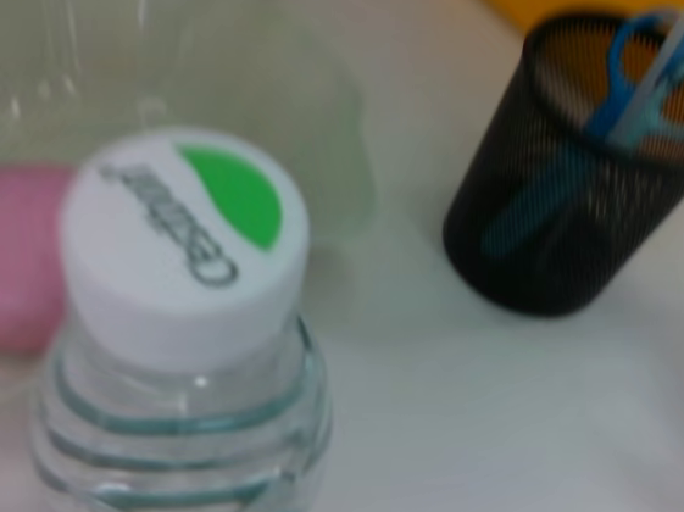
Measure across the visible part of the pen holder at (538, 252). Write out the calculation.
Physical size ≈ 7.7 cm
Opposite edges: (496, 114), (653, 230)
Apparent size = √((653 − 496)² + (230 − 114)²) = 195 px
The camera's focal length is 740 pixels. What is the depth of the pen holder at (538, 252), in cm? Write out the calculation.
Depth = focal length × physical size / apparent size = 740 × 7.7 / 195 = 29.2 cm
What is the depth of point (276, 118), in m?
0.337
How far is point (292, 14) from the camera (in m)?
0.408
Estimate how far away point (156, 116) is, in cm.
34.3
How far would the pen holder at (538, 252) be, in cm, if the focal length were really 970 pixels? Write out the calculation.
Depth = focal length × physical size / apparent size = 970 × 7.7 / 195 = 38.3 cm
